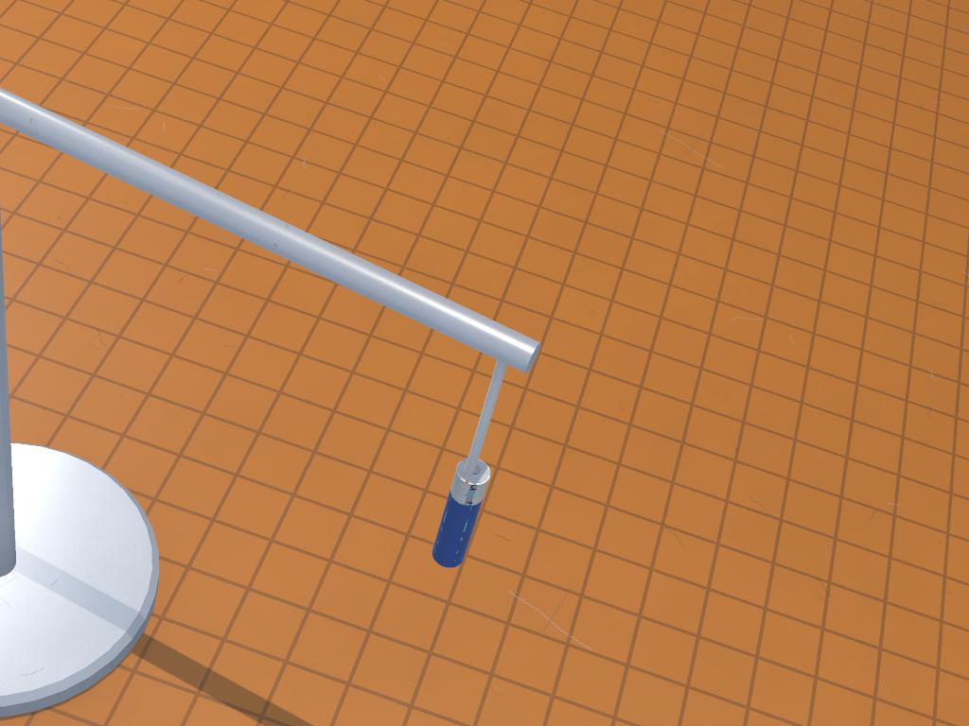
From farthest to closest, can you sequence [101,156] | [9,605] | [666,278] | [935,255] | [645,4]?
[645,4] → [935,255] → [666,278] → [9,605] → [101,156]

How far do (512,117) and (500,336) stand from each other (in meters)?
0.52

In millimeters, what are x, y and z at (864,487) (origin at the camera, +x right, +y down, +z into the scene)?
(190, 62, 768)

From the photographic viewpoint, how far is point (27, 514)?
644mm

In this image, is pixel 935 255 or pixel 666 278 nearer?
pixel 666 278

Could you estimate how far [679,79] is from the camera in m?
0.98

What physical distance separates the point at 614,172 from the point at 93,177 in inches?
11.70

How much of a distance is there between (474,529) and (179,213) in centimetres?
24.3

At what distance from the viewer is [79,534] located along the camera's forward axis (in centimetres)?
64.2

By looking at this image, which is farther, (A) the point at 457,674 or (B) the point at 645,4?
(B) the point at 645,4

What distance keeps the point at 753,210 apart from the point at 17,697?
1.670ft

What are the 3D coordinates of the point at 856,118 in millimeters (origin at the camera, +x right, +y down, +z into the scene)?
(240, -157, 985)

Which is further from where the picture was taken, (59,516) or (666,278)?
(666,278)

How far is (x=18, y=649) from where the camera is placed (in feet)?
1.97

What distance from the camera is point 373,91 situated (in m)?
0.91

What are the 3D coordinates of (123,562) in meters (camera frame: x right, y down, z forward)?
(-0.150, 0.083, 0.637)

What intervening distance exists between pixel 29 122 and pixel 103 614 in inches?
9.71

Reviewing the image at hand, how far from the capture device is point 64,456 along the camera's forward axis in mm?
668

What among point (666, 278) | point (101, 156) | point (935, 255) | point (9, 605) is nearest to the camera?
point (101, 156)

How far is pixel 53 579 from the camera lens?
62.5 centimetres

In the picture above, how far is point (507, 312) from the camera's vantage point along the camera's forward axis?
2.632 feet

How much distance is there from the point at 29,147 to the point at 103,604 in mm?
301

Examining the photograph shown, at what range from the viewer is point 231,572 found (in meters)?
0.66
